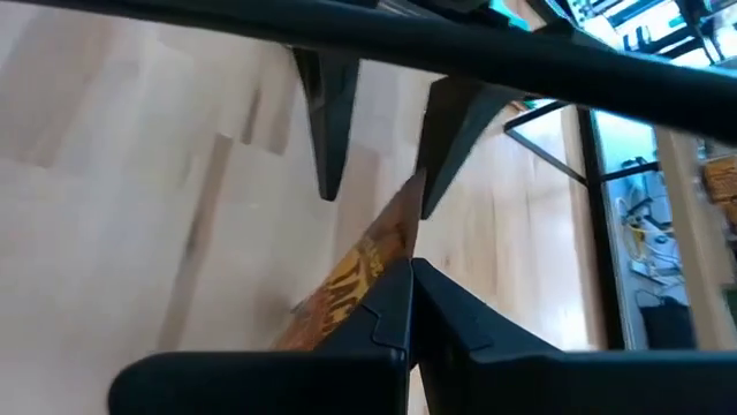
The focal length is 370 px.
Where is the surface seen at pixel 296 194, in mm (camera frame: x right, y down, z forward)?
(-50, -10, 241)

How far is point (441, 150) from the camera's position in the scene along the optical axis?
163 mm

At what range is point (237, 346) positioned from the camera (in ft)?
0.647

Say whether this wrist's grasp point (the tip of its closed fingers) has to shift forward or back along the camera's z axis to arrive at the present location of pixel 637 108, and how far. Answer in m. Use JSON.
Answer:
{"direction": "back", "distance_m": 0.061}

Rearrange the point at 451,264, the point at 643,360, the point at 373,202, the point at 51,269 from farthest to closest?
the point at 451,264, the point at 373,202, the point at 51,269, the point at 643,360

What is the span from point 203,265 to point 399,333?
163 millimetres

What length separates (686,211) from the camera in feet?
0.887

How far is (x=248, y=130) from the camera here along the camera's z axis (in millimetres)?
230

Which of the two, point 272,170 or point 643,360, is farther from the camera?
point 272,170

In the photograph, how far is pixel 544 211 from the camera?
43.9 cm

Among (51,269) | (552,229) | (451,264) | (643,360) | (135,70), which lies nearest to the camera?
(643,360)

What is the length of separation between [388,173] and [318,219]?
0.256ft

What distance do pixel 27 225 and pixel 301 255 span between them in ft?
0.422

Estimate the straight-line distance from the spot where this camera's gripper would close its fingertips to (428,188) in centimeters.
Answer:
6.1

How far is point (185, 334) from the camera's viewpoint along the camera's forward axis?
0.602ft

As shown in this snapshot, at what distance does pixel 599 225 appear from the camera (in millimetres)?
515

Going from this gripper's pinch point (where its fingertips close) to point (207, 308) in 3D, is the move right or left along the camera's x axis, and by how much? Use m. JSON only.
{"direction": "left", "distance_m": 0.096}

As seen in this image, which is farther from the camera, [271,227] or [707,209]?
[707,209]

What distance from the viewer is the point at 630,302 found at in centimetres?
48.8

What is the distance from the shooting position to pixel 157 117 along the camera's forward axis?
0.654 ft

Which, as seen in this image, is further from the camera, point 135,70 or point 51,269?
point 135,70

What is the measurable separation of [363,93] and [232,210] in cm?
14.7

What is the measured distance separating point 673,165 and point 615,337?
0.269 metres

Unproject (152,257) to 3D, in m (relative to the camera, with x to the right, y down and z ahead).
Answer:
(-0.109, 0.024, 0.182)

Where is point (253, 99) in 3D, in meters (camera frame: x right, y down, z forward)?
(-0.076, -0.070, 0.237)

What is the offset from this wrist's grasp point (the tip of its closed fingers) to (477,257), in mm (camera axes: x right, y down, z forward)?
(84, 25, 232)

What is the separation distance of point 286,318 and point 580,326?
1.213 ft
